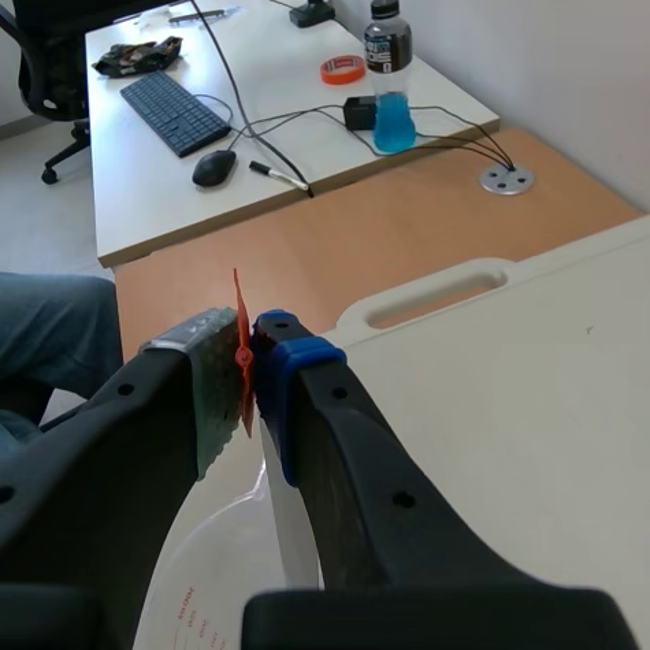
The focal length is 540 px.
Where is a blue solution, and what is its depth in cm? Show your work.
Pixel: (394, 126)
Endpoints: (394, 92), (394, 152)
Span in pixels = 152 − 92 = 60 px
Actual span ≈ 9.1 cm
Distance = focal length × actual span / span in pixels = 540 × 9.1 / 60 = 81.9 cm
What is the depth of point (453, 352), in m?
0.34
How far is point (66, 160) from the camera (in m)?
2.66
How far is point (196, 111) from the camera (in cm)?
107.2
